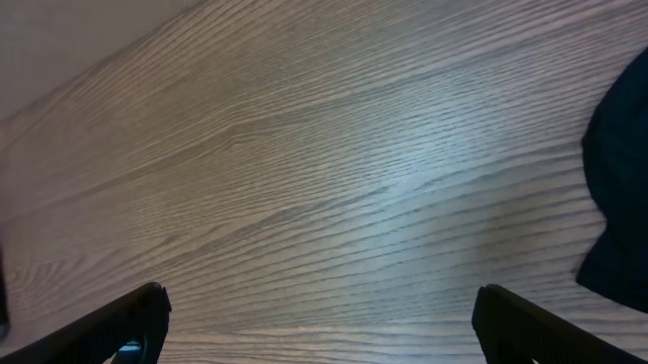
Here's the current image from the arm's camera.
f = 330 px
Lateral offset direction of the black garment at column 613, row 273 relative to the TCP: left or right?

Hmm, right.

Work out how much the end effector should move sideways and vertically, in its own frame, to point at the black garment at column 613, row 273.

Move 206mm right and 84mm down.

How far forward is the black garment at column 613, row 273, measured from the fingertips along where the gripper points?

About 112mm, forward only.

